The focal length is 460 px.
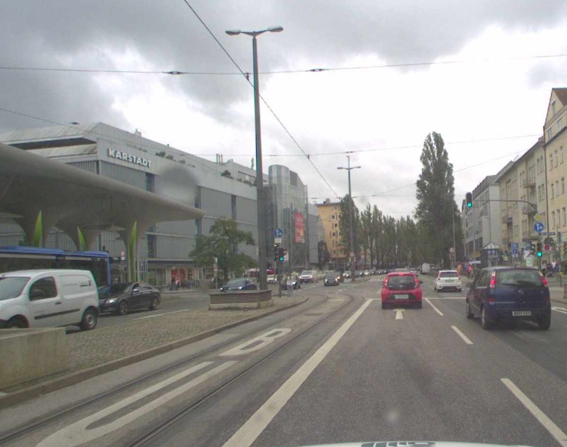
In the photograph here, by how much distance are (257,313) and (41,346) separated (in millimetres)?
9477

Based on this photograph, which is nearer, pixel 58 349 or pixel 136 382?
pixel 136 382

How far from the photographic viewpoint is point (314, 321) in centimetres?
1373

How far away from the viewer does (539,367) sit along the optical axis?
6064mm

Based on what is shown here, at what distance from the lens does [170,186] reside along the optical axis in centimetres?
8204

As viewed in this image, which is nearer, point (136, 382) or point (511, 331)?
point (136, 382)

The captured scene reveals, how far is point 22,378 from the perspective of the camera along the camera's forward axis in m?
7.05

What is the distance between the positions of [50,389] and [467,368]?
5790mm

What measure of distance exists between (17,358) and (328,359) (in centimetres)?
432

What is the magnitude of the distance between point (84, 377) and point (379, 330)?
6.37 metres

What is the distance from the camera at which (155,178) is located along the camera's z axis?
79.4m

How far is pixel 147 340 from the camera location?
34.6 ft

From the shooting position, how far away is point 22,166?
21864 millimetres

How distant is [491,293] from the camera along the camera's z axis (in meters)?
9.97

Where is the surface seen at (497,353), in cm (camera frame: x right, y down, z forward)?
(376, 225, 735)

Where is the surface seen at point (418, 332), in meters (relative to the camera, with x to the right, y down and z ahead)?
(3.24, 2.58, 10.46)

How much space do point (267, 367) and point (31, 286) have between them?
10.2 m

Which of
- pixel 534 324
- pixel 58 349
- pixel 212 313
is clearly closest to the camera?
pixel 58 349

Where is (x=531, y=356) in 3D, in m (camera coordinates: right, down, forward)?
(4.20, 2.22, 6.95)

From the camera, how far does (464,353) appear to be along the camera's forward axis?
7586mm

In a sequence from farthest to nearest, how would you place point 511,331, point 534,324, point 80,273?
point 80,273, point 534,324, point 511,331

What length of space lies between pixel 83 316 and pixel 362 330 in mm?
8207

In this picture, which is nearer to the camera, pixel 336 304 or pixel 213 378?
pixel 213 378
